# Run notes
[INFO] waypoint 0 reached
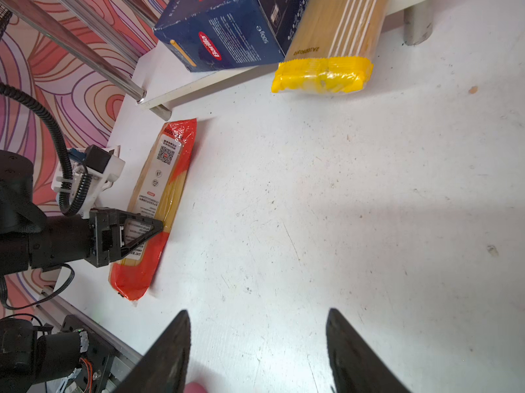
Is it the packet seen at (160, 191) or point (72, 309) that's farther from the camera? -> point (72, 309)
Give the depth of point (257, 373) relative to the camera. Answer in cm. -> roughly 22.9 centimeters
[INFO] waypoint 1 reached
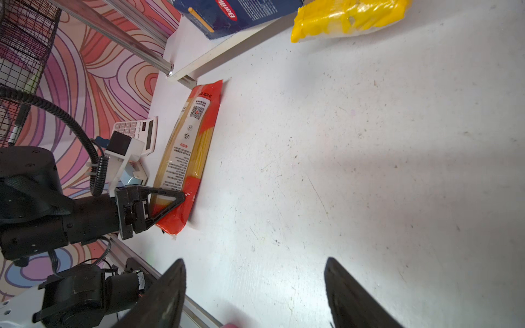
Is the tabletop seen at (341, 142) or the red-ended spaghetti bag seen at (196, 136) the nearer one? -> the tabletop
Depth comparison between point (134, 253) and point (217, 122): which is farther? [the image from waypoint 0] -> point (217, 122)
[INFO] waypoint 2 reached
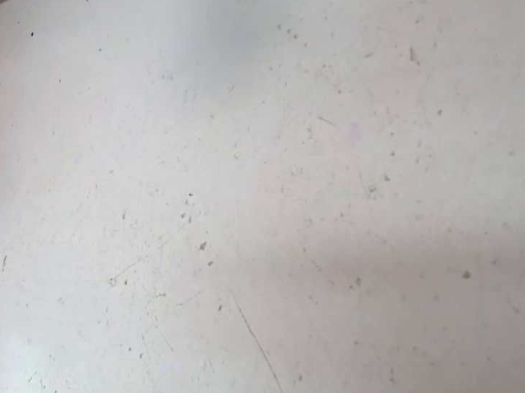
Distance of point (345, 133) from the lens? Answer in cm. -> roughly 23.9 centimeters
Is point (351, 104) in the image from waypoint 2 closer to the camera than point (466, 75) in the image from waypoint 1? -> no
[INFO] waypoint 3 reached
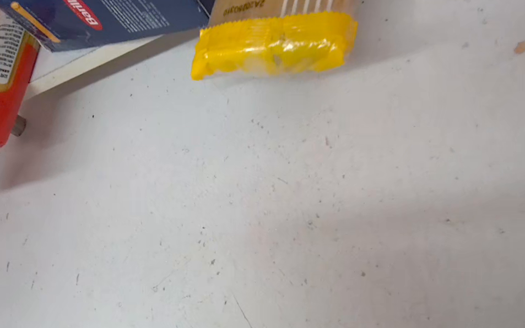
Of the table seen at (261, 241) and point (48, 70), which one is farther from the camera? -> point (48, 70)
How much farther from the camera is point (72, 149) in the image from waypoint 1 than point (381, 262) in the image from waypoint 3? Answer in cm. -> 33.5 centimeters
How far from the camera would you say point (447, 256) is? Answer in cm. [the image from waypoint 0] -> roughly 18.3 centimeters
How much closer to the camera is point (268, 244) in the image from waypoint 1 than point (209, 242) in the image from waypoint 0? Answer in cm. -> 7.8 centimeters
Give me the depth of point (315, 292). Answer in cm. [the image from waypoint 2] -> roughly 21.8 centimeters
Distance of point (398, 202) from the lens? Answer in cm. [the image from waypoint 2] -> roughly 22.1 centimeters
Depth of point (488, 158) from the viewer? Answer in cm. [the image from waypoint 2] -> roughly 21.6 centimeters
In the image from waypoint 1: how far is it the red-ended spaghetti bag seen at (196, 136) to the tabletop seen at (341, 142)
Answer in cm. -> roughly 25.9 centimeters
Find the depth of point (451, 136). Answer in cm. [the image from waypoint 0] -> roughly 20.8 centimeters
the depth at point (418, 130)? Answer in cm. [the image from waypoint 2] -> roughly 22.8 centimeters
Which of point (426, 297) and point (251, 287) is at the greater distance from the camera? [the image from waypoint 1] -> point (251, 287)
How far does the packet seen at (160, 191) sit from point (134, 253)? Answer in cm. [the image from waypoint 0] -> roughly 10.0 centimeters
